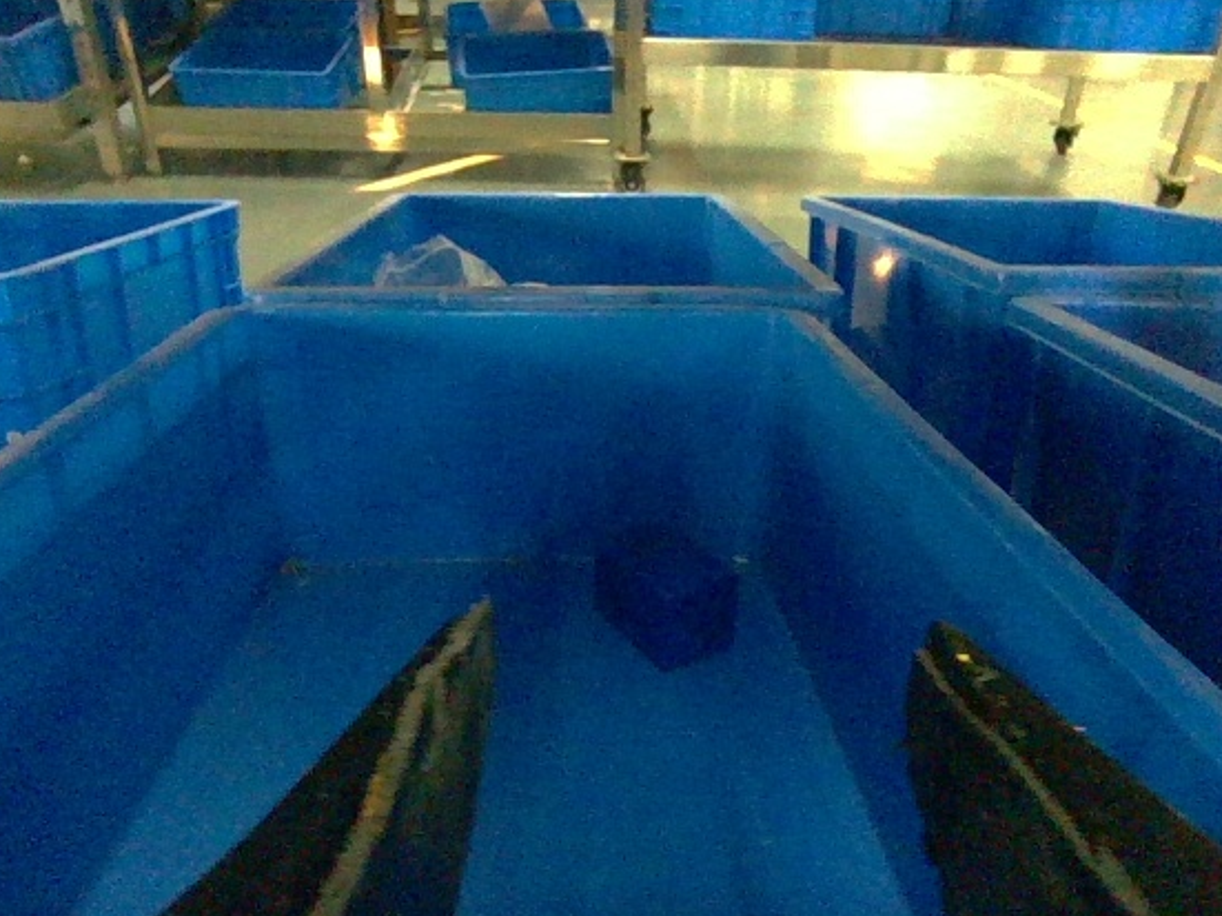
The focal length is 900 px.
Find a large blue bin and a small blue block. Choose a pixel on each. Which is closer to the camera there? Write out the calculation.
Large blue bin: at (80, 564), depth ≈ 31.7 cm
Small blue block: at (666, 593), depth ≈ 43.7 cm
Comparison: 31.7 < 43.7
Answer: large blue bin
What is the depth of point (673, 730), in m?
0.410
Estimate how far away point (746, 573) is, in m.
0.522
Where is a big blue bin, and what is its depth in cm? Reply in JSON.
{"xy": [928, 267], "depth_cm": 64.4}
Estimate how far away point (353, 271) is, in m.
0.704
